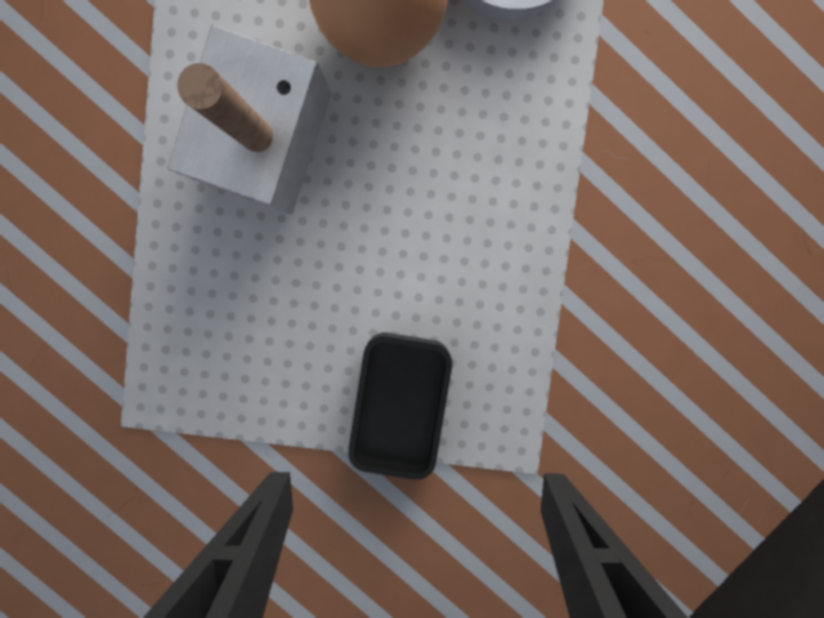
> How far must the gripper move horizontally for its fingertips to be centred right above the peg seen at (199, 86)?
0.13m
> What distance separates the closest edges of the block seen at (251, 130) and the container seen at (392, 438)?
0.08m
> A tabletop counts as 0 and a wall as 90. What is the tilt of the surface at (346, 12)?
48 deg
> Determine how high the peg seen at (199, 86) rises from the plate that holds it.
0.06m
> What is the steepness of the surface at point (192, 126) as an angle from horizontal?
0 deg
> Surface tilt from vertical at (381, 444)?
90 deg
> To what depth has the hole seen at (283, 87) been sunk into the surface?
0.01m
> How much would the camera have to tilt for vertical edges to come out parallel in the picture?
86 deg
